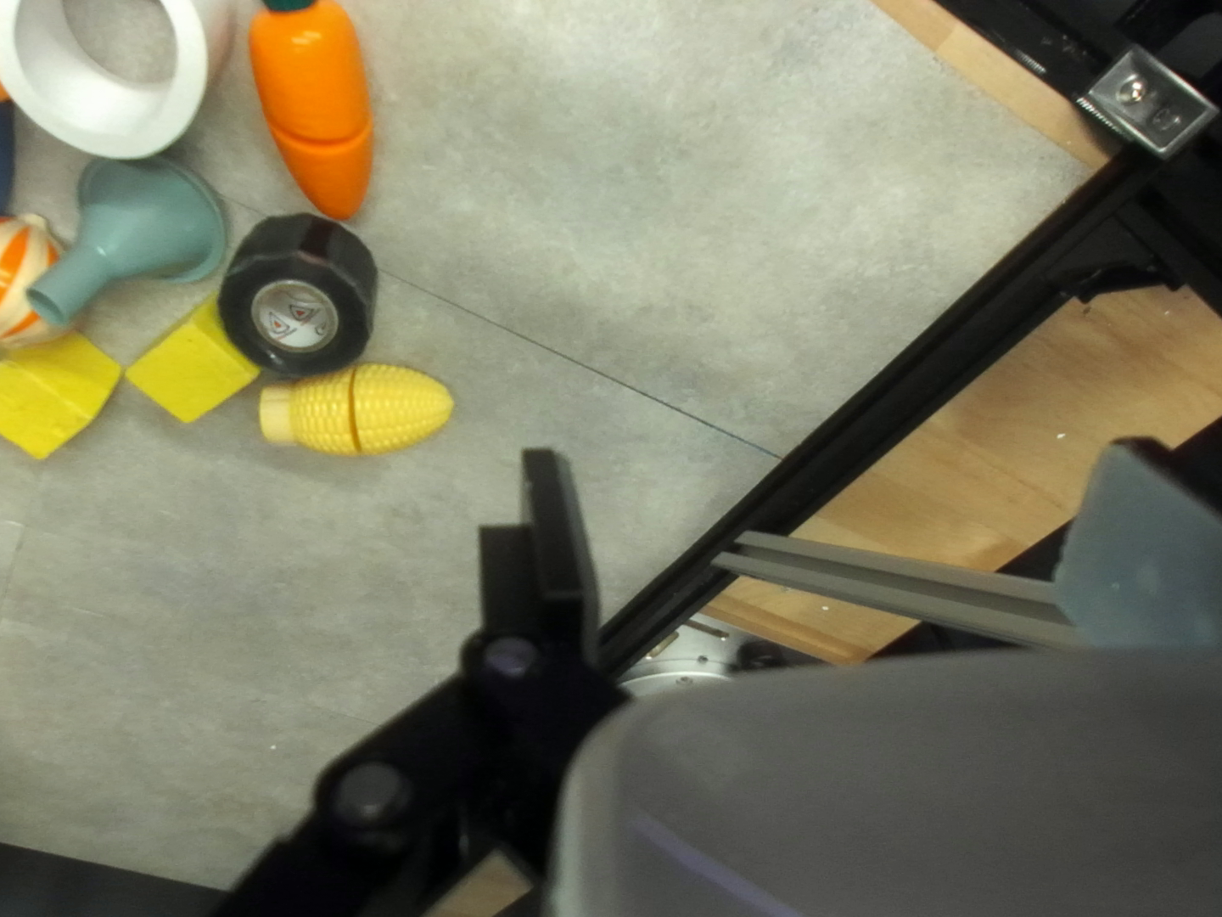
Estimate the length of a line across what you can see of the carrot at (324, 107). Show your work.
Actual size ≈ 3.3 cm
Edges: (266, 120), (369, 99)
Size in pixels = √((369 - 266)² + (120 - 99)²) = 105 px
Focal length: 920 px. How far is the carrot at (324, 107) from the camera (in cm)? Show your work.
Distance = focal length × actual size / size in pixels = 920 × 3.3 / 105 = 28.9 cm
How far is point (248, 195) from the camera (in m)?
0.338
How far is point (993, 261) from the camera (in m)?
0.348
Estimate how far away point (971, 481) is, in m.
0.422
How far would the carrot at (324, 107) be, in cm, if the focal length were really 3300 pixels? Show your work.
Distance = focal length × actual size / size in pixels = 3300 × 3.3 / 105 = 103.7 cm
